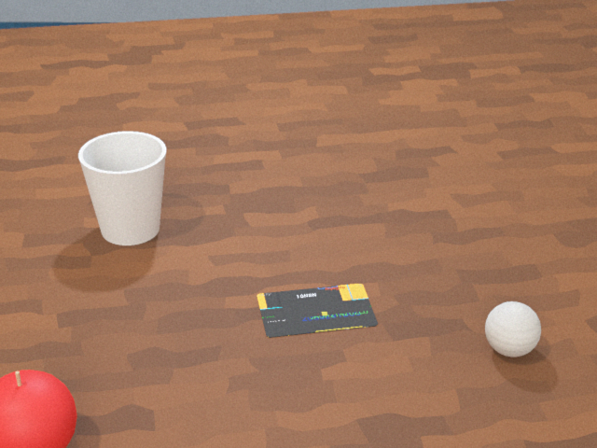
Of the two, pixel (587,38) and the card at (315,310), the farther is pixel (587,38).
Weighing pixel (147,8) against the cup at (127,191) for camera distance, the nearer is the cup at (127,191).
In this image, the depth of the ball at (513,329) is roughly 26.7 in.
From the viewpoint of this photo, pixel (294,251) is 32.0 in away.
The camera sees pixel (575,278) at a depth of 30.9 in.
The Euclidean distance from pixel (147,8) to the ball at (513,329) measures 128.8 in.
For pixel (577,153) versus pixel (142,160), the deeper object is pixel (577,153).
